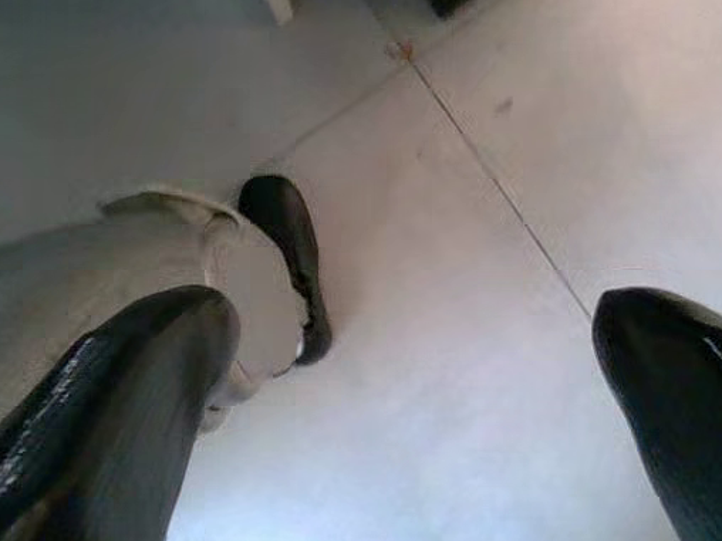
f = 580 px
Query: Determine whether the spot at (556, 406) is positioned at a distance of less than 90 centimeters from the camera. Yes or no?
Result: Yes
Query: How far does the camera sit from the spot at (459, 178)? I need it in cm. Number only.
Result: 59.0
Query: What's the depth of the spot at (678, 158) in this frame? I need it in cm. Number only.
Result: 57.2
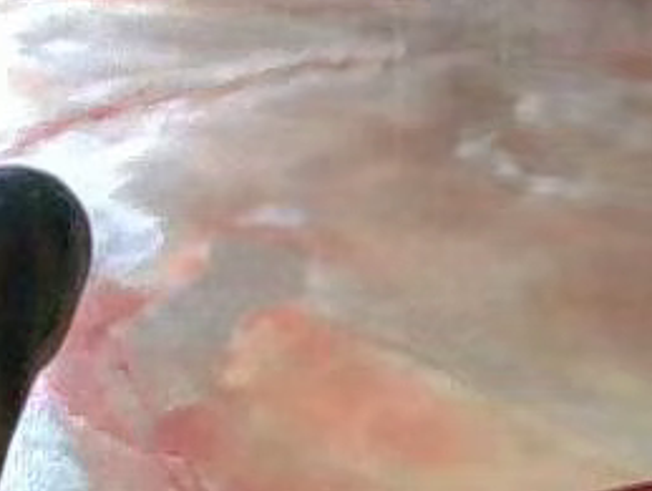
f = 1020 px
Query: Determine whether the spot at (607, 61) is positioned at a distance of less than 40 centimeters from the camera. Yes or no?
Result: No
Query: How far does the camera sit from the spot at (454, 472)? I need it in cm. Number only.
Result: 20.7
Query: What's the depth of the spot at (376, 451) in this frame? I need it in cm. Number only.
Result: 21.2
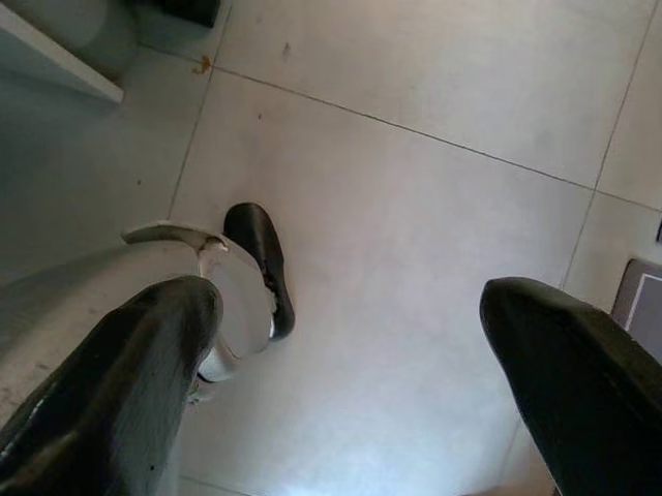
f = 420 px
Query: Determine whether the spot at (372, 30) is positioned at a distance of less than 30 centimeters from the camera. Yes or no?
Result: No
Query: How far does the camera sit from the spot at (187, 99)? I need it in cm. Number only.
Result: 60.0
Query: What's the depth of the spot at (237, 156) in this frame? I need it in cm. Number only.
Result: 60.9
